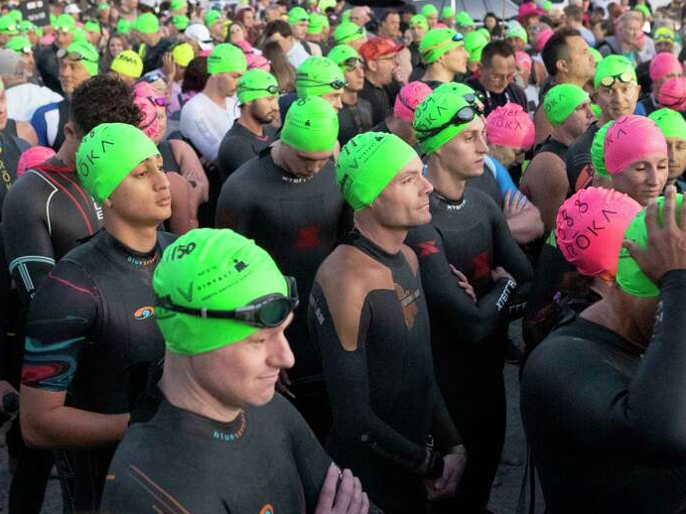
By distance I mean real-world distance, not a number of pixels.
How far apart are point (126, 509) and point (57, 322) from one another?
1.43 metres

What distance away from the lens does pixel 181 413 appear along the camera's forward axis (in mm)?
2776

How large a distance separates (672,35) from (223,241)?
13.3m

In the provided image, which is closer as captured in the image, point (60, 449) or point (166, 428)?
point (166, 428)

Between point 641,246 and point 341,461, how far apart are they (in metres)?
1.93

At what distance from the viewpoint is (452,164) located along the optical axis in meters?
5.74

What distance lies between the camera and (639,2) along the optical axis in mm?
23986

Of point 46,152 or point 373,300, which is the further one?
point 46,152

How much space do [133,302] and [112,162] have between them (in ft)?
2.33

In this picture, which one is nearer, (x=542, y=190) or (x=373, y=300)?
(x=373, y=300)

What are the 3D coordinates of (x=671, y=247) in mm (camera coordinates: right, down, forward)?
(894, -26, 2857)

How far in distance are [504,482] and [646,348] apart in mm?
3789

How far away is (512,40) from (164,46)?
507 cm

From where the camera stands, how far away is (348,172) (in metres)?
4.84

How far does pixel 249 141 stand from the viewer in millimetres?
7853

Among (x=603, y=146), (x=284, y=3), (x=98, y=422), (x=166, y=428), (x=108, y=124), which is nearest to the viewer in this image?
(x=166, y=428)

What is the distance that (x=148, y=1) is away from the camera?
3529 centimetres

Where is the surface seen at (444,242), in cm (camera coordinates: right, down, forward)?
(53, -8, 548)

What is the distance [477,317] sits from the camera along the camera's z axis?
17.0 feet

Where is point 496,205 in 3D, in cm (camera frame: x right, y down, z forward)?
(86, -28, 579)

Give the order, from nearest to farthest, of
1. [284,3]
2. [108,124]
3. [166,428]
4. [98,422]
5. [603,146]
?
[166,428] < [98,422] < [108,124] < [603,146] < [284,3]

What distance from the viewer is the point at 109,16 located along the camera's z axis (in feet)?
91.3

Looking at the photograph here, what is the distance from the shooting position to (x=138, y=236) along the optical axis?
425 cm
